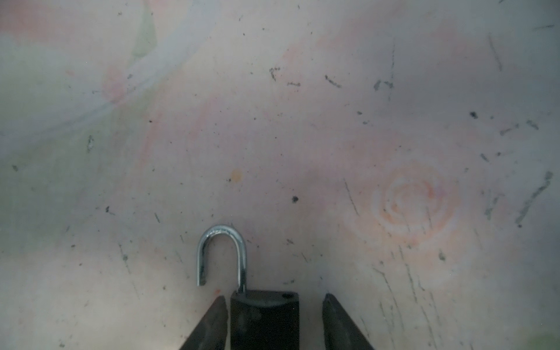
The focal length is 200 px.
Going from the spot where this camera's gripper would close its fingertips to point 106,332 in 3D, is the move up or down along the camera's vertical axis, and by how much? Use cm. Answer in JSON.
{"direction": "down", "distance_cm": 1.9}

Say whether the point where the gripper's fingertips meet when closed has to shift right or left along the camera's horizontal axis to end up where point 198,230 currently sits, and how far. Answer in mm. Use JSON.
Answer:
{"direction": "left", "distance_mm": 38}

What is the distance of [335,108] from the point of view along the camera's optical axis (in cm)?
10.0

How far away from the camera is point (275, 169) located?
0.333 ft

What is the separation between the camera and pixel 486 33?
9.6 cm

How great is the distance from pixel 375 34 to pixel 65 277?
206mm

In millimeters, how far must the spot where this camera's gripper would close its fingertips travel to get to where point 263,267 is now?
16

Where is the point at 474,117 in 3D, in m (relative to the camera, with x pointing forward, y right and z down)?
(0.095, 0.098, -0.034)

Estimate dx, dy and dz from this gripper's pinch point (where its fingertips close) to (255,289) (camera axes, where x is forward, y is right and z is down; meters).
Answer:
(0.005, -0.008, -0.004)

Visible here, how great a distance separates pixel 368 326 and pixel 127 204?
138 millimetres

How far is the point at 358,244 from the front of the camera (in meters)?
0.096

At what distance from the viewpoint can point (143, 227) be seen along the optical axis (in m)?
0.106

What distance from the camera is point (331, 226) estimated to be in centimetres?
9.8

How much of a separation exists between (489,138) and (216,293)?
0.151m

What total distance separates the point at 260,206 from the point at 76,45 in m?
0.138

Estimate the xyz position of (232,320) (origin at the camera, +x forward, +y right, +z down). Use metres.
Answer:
(0.091, -0.019, 0.056)

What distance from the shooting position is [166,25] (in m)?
0.110

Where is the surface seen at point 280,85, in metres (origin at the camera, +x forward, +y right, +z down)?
(0.103, 0.004, -0.052)

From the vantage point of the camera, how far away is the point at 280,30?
104 mm

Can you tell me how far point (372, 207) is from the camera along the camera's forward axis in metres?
0.097

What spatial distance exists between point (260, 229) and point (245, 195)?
0.058ft
